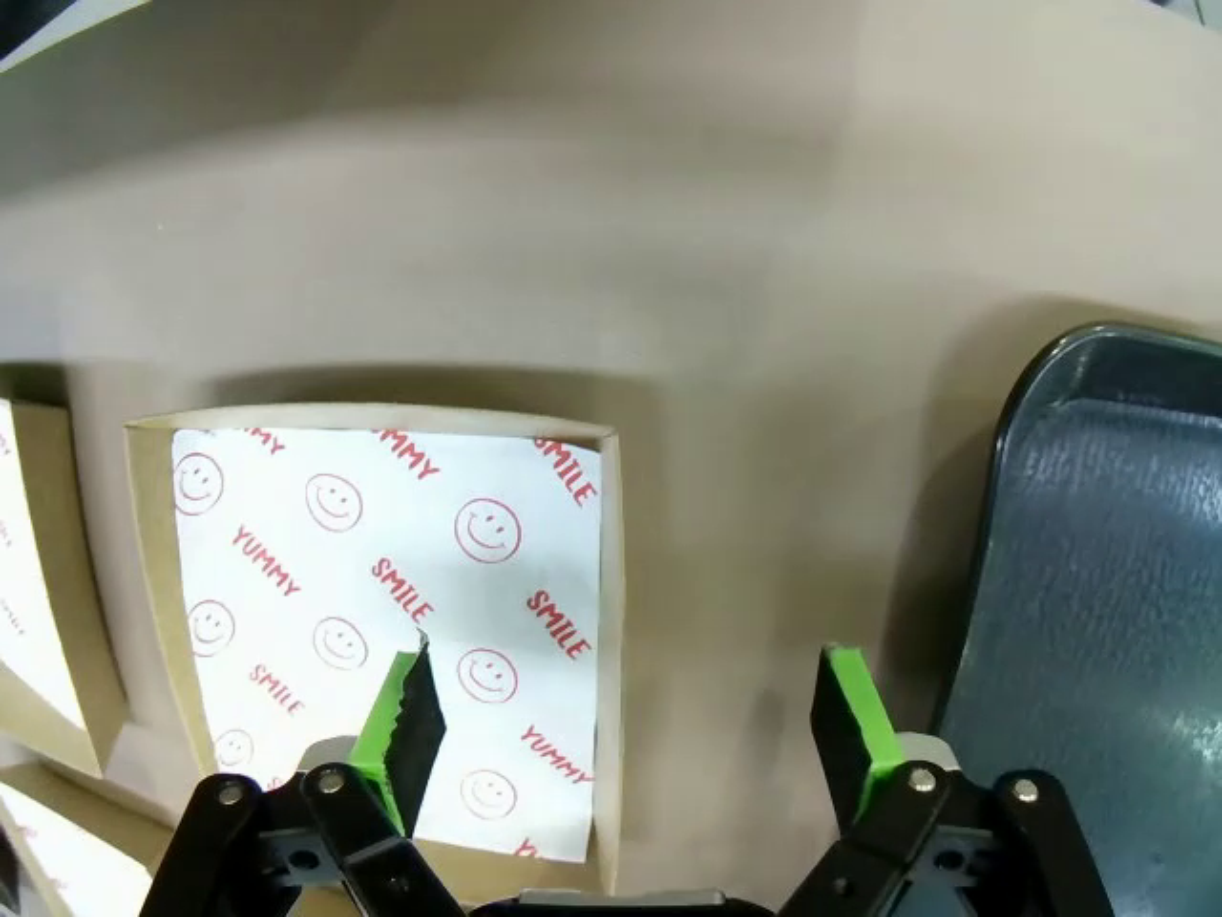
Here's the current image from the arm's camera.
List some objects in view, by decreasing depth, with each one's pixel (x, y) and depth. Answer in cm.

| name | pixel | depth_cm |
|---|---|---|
| brown cardboard box | [121, 818] | 23.0 |
| brown cardboard box | [62, 696] | 21.9 |
| brown cardboard box | [470, 875] | 20.5 |
| white printed paper liner | [310, 560] | 18.5 |
| black plastic tray | [1091, 656] | 16.2 |

